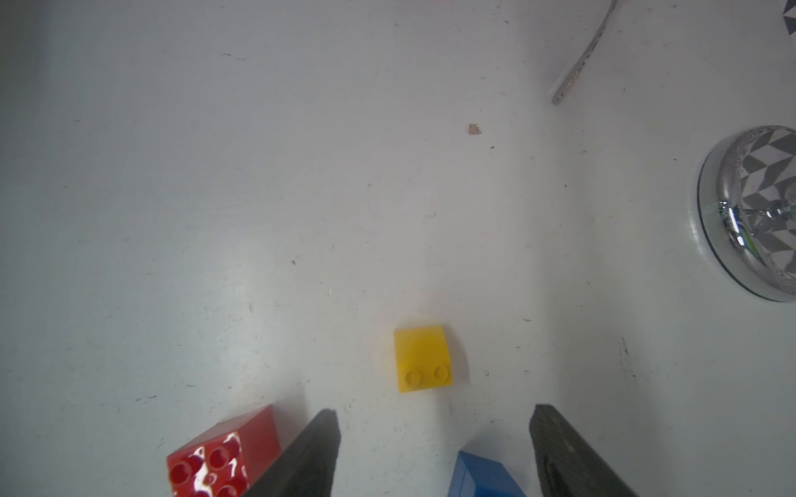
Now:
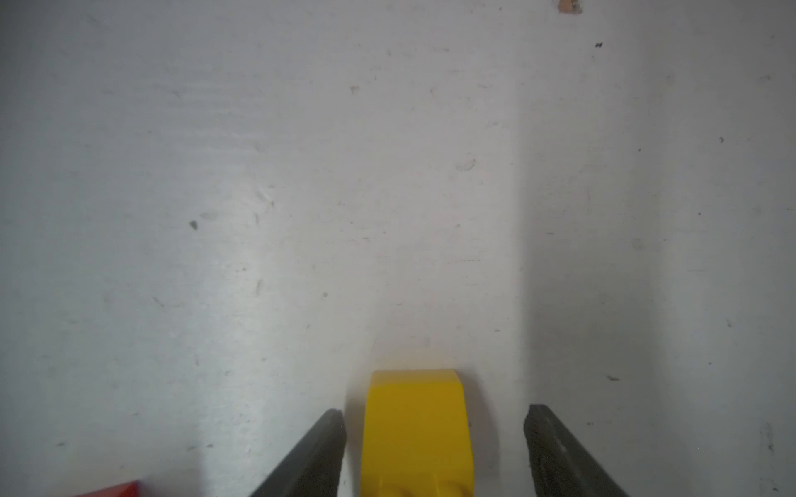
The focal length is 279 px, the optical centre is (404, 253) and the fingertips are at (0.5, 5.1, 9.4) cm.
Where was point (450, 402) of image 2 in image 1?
[435, 333]
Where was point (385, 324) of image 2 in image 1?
[397, 303]
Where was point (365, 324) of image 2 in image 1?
[386, 304]
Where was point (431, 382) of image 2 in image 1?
[425, 327]
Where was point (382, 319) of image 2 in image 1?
[395, 301]
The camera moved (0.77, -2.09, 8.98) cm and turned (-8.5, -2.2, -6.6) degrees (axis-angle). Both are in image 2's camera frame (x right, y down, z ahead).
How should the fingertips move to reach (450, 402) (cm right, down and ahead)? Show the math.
In image 1: (435, 333)
Lens distortion: small
Corrected for the turn = (435, 333) rotated by (8.5, 2.2, 6.6) degrees = (438, 294)
Shift in y = 294 - 402 = -108 px
Pixels from centre = 294 - 253 = 41 px
Depth = (focal length × move down - pixels from centre × move ahead) / shift = (279 × (-2.09) - 41 × 8.98) / (-108) = (-583.11 - 368.18) / (-108) = -951.29 / (-108) = 8.8 cm
Right of the camera ≈ 1.4 cm
Down from the camera ≈ 4.4 cm
From the fingertips = (right, down, depth) - fingertips = (1.4, 4.4, 8.8) - (0.5, 5.1, 9.4) = (0.9, -0.7, -0.6) cm
Between the fingers? yes
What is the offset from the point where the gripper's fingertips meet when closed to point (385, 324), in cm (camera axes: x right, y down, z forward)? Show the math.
In image 1: (397, 303)
Lens distortion: small
Corrected for the turn = (397, 303) rotated by (8.5, 2.2, 6.6) degrees = (404, 261)
Shift in y = 261 - 324 = -63 px
Pixels from centre = 261 - 253 = 8 px
Depth = (focal length × move down - pixels from centre × move ahead) / shift = (279 × (-2.09) - 8 × 8.98) / (-63) = (-583.11 - 71.84) / (-63) = -654.95 / (-63) = 10.4 cm
Right of the camera ≈ -0.7 cm
Down from the camera ≈ 2.4 cm
From the fingertips = (right, down, depth) - fingertips = (-0.7, 2.4, 10.4) - (0.5, 5.1, 9.4) = (-1.2, -2.7, 1.0) cm
Between the fingers? no
